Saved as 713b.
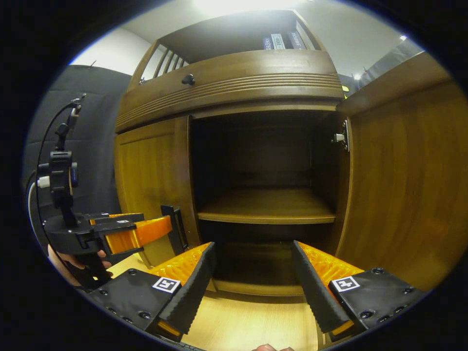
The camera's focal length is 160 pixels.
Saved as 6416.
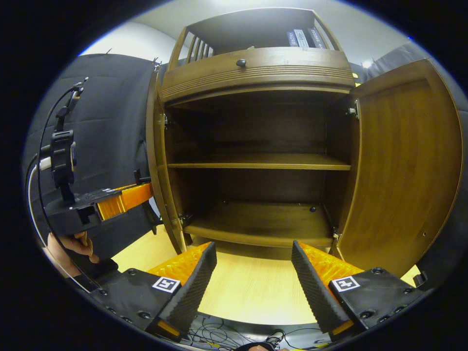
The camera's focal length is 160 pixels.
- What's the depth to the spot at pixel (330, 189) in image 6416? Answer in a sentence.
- It's roughly 20.5 inches from the lens.
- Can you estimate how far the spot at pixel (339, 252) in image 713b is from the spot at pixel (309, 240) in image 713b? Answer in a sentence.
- That's roughly 12.1 inches.
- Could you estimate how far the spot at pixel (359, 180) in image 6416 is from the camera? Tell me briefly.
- Looks like 10.2 inches.
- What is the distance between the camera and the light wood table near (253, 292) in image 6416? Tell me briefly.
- Close to 12.5 inches.
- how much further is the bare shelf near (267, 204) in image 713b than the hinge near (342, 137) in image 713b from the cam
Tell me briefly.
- Around 5.9 inches deeper.
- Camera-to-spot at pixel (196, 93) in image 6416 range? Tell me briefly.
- About 14.3 inches from the camera.
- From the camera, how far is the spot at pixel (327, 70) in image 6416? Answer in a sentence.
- I'd say 9.4 inches.
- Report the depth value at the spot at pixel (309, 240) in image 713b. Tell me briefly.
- 18.1 inches, roughly.
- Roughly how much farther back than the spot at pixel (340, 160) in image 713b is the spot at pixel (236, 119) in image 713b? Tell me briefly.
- Something like 4.5 inches.
